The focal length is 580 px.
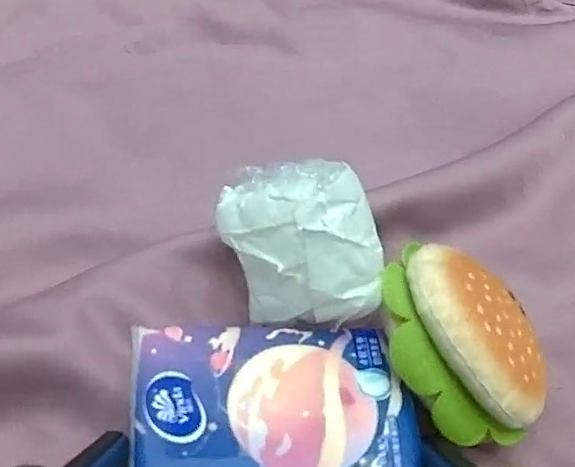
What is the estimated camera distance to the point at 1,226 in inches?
7.12

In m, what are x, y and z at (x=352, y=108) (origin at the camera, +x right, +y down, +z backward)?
(0.027, -0.052, -0.235)

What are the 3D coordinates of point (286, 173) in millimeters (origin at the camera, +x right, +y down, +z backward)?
(0, -16, -158)

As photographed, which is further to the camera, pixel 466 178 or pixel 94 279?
pixel 466 178

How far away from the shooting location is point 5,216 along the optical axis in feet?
0.60

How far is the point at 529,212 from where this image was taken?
216 millimetres

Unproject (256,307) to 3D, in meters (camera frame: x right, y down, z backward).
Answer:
(-0.008, 0.019, -0.149)

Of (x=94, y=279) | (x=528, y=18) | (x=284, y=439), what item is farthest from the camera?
(x=528, y=18)

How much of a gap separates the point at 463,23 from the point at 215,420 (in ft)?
0.83

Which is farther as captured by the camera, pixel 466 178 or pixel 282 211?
pixel 466 178

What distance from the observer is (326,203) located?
149 mm

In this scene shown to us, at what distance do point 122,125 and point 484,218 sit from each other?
142 millimetres

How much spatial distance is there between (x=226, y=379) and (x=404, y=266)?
5.8 cm

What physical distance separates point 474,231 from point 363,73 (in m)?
0.09

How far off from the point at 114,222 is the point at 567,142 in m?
0.20

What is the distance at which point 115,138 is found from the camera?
21.1 centimetres

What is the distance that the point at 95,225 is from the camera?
18.5 cm

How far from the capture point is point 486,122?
240 millimetres

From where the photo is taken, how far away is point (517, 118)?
0.25 m

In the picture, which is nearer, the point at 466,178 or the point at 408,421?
the point at 408,421

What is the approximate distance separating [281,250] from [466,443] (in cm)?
7.0

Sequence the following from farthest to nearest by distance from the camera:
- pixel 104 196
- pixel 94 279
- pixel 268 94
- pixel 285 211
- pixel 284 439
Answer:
pixel 268 94 → pixel 104 196 → pixel 94 279 → pixel 285 211 → pixel 284 439

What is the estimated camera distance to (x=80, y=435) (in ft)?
0.48
